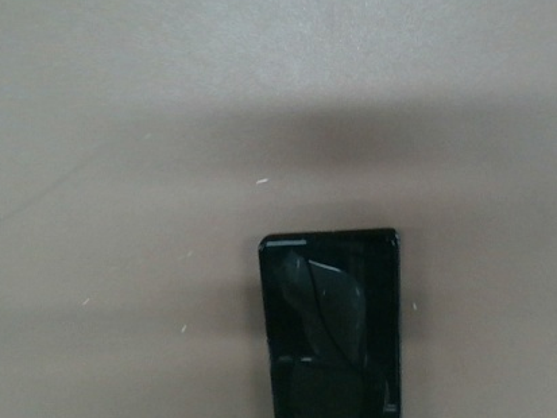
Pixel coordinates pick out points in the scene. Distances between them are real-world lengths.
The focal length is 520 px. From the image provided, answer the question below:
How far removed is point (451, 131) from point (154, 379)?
0.211m

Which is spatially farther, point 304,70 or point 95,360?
point 95,360

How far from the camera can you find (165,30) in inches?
9.90

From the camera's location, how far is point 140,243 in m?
0.278

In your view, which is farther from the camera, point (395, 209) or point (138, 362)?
point (138, 362)

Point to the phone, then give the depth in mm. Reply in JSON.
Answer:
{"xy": [333, 363], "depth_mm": 275}

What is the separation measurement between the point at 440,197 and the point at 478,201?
19 mm

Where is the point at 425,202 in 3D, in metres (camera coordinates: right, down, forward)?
(0.074, -0.003, 0.260)

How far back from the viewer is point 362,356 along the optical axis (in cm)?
27.2

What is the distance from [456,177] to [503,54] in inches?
2.36

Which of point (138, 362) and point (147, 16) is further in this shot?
point (138, 362)

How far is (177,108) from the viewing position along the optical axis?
10.23 inches

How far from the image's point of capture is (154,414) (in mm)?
303

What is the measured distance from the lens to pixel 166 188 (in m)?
0.270

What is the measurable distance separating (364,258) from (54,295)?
0.555 ft

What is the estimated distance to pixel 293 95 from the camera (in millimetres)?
253

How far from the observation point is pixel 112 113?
263 millimetres

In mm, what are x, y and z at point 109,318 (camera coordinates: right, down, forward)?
(-92, 61, 291)
